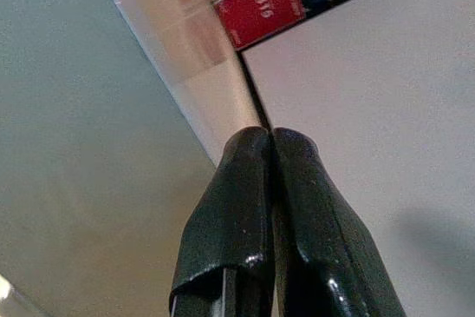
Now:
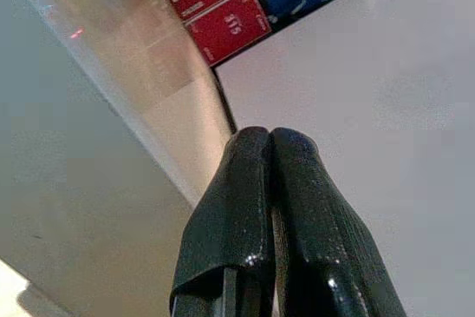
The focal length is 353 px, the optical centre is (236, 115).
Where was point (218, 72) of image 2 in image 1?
[245, 57]
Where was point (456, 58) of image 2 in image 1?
out of view
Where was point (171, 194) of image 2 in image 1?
hidden
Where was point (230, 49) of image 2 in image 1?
[260, 34]
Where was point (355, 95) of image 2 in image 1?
[410, 89]
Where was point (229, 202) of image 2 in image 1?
on the gripper
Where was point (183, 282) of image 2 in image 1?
on the gripper
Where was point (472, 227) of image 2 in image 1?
out of view
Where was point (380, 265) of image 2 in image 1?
on the gripper
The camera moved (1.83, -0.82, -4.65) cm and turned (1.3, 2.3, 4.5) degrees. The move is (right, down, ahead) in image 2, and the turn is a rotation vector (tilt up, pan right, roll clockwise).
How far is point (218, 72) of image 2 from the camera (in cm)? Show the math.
In image 1: (245, 57)
Lens distortion: small
With the camera's turn undone = (245, 57) rotated by (-1.3, -2.3, -4.5) degrees = (227, 65)
Shift in x = 227 - 218 = 9 px, too small to triangulate
Estimated depth ~ 67.0 cm
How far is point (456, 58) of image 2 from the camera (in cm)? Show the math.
In image 1: out of view, so can't triangulate
Estimated depth ~ 34.8 cm
